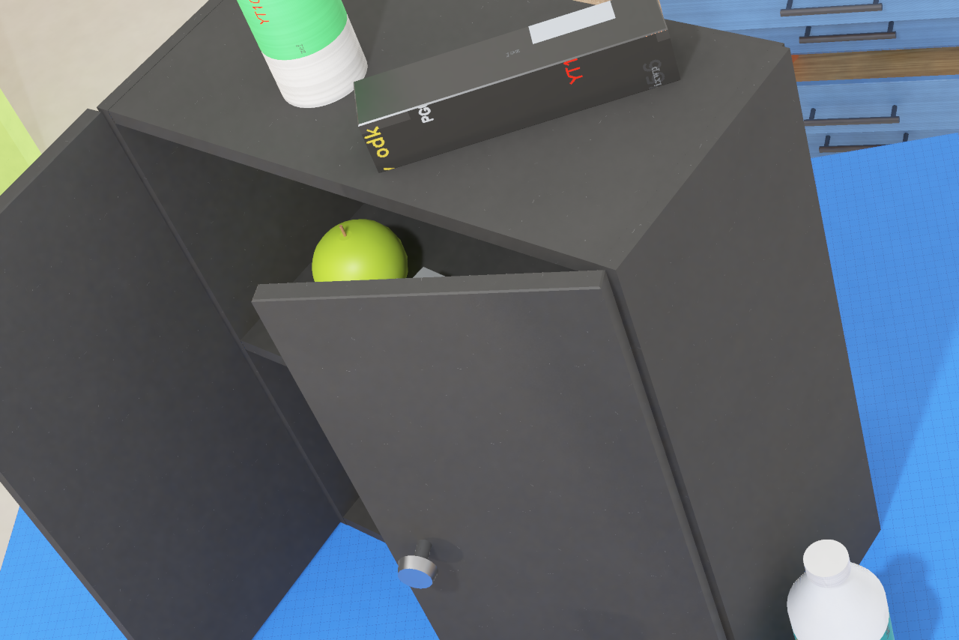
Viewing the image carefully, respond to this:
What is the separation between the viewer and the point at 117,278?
118.4cm

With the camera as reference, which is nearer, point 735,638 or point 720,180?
point 720,180

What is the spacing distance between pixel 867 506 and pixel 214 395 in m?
0.517

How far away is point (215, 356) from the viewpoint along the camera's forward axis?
1287mm

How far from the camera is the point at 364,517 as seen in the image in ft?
4.779

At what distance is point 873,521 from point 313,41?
23.35 inches

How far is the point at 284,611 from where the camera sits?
1426mm

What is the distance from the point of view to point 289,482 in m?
1.400

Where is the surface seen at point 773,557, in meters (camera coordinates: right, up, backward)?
(0.207, -0.167, -1.160)

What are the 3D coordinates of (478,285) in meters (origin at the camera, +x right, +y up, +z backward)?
(-0.001, 0.019, -0.909)

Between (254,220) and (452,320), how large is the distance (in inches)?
15.19

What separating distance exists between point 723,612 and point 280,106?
0.454 meters

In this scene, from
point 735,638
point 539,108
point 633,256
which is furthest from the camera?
point 735,638

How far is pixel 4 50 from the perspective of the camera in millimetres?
3797

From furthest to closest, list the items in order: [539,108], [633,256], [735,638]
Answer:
[735,638] > [539,108] > [633,256]

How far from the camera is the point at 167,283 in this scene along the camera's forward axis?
122.5 centimetres

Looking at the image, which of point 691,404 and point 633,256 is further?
point 691,404

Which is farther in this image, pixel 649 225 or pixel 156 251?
pixel 156 251

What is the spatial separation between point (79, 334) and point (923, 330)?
0.722 m

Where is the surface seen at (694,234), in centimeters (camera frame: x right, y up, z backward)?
(12.3, 4.9, -94.2)

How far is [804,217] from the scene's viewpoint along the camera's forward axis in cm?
104.8

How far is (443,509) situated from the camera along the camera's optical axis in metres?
1.079

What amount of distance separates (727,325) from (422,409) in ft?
0.635
